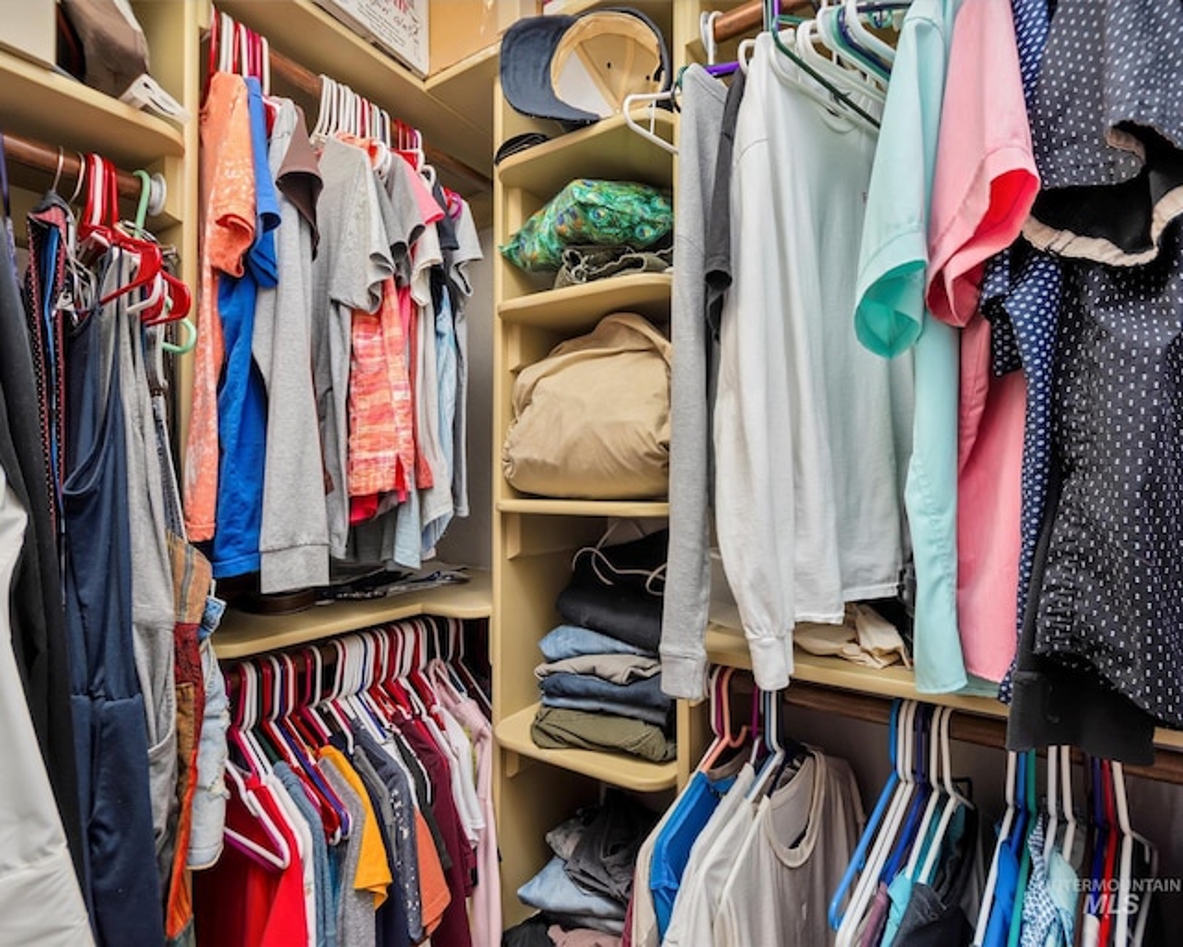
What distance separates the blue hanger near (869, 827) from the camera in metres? 1.052
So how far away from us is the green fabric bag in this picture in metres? 1.308
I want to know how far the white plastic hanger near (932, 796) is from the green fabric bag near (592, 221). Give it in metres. 1.007
